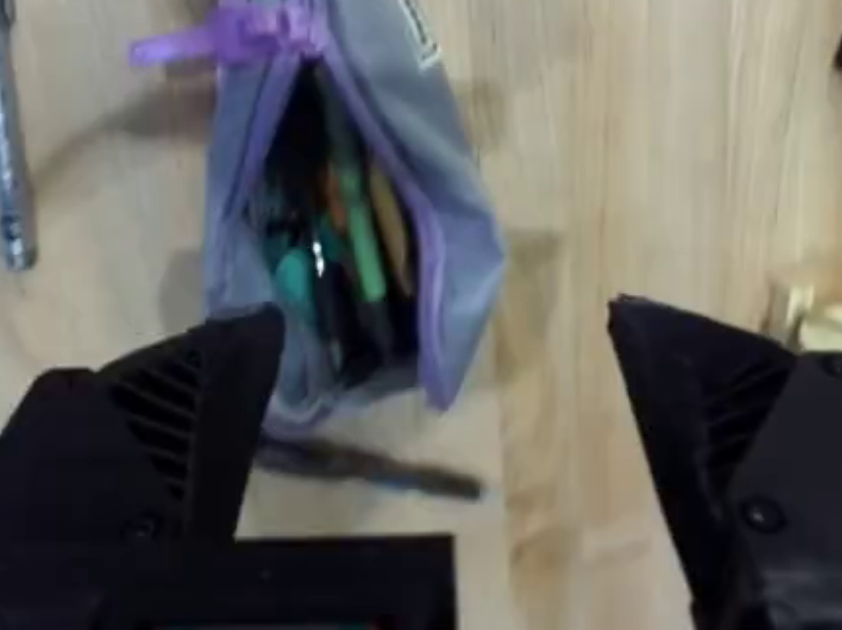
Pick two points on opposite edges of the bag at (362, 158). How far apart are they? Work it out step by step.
Physical size ~ 9.8 cm
Edge pixels: (205, 205), (461, 129)
Size in pixels = sqrt((461 - 205)**2 + (205 - 129)**2) = 267 px
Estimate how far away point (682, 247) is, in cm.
38.9
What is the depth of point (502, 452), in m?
0.395
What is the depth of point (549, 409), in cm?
39.5
